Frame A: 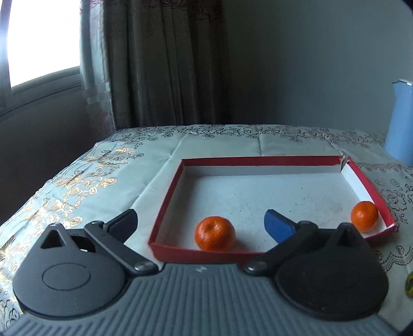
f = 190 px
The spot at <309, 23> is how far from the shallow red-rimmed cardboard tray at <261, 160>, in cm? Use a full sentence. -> The shallow red-rimmed cardboard tray at <261, 160> and the spot at <309, 23> are 106.2 centimetres apart.
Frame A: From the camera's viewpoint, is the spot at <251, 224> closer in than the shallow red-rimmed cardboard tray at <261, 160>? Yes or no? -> yes
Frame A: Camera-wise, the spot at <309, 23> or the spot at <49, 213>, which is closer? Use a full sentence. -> Between the spot at <309, 23> and the spot at <49, 213>, the one that comes first in depth is the spot at <49, 213>.
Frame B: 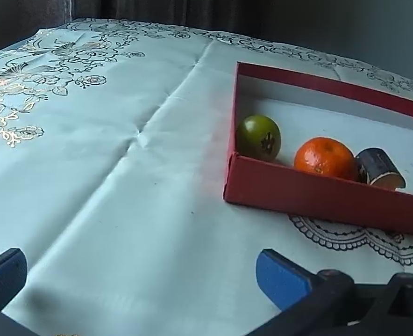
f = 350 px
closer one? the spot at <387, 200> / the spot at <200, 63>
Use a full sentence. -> Comparing how far the spot at <387, 200> and the spot at <200, 63> are from the camera, the nearer is the spot at <387, 200>.
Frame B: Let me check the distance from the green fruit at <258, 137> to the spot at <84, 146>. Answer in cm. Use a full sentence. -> The Euclidean distance from the green fruit at <258, 137> to the spot at <84, 146> measures 12.7 centimetres.
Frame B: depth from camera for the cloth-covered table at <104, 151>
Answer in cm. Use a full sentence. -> From the lens, the cloth-covered table at <104, 151> is about 24.8 centimetres away.
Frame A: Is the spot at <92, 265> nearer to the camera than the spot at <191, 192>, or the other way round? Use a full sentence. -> Checking the spot at <191, 192> against the spot at <92, 265>, the one with less depth is the spot at <92, 265>.
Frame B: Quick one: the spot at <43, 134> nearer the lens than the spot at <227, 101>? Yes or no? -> yes
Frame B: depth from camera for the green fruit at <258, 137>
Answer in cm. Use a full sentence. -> The green fruit at <258, 137> lies at roughly 24.0 centimetres from the camera.
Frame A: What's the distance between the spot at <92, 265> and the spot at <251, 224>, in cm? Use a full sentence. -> In the real scene, the spot at <92, 265> and the spot at <251, 224> are separated by 21.6 centimetres, point to point.
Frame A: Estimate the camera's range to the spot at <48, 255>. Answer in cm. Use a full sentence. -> The spot at <48, 255> sits 5.3 centimetres from the camera.
